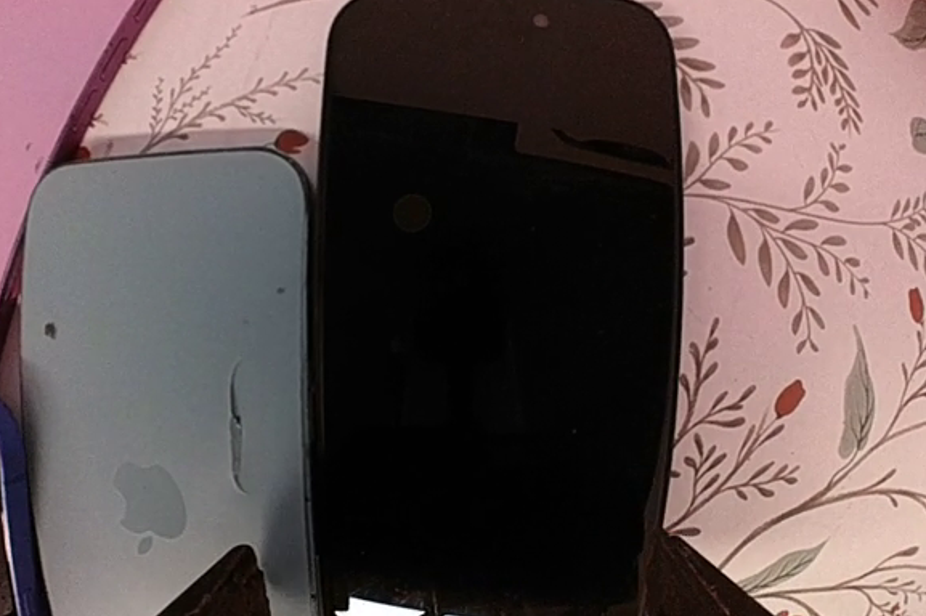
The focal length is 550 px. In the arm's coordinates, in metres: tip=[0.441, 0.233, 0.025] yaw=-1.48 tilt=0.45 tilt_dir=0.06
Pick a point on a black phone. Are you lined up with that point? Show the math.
Black phone: at (499, 233)
Spot straight below the gripper: (457, 556)
Gap right in the image ≈ 0.010 m
Gap up in the image ≈ 0.063 m
Image right, in the arm's axes = (cos(yaw), sin(yaw)) = (cos(-1.48), sin(-1.48)) = (0.091, -0.996)
Image up, in the arm's axes = (-sin(yaw), cos(yaw)) = (0.996, 0.091)
Move = gap right · image right + gap up · image up = 0.010 · (0.091, -0.996) + 0.063 · (0.996, 0.091) = (0.064, -0.004) m
Target = tip + move = (0.441, 0.233) + (0.064, -0.004) = (0.505, 0.229) m
Length of the move = √(0.064² + (-0.004)²) = 0.064 m
Lined up (within 0.02 m)? 0.064 ≥ 0.02, so no
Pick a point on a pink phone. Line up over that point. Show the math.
Pink phone: at (50, 24)
Spot straight below the gripper: (457, 556)
Gap right in the image ≈ -0.100 m
Gap up in the image ≈ 0.124 m
Image right, in the arm's axes = (cos(yaw), sin(yaw)) = (cos(-1.48), sin(-1.48)) = (0.091, -0.996)
Image up, in the arm's axes = (-sin(yaw), cos(yaw)) = (0.996, 0.091)
Move = gap right · image right + gap up · image up = -0.100 · (0.091, -0.996) + 0.124 · (0.996, 0.091) = (0.114, 0.111) m
Target = tip + move = (0.441, 0.233) + (0.114, 0.111) = (0.555, 0.344) m
Length of the move = √(0.114² + 0.111²) = 0.159 m
Lined up before the move (within 0.02 m)? 0.159 ≥ 0.02, so no
